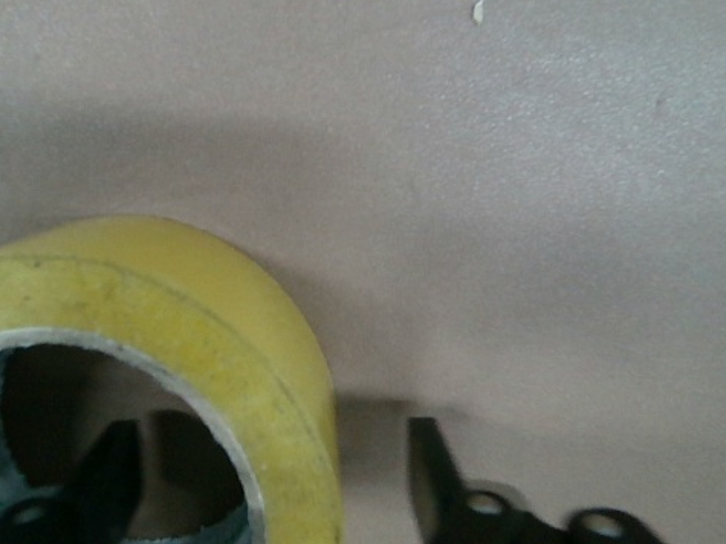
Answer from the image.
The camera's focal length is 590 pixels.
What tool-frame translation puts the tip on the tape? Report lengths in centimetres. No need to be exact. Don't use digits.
two centimetres left, five centimetres up and five centimetres back
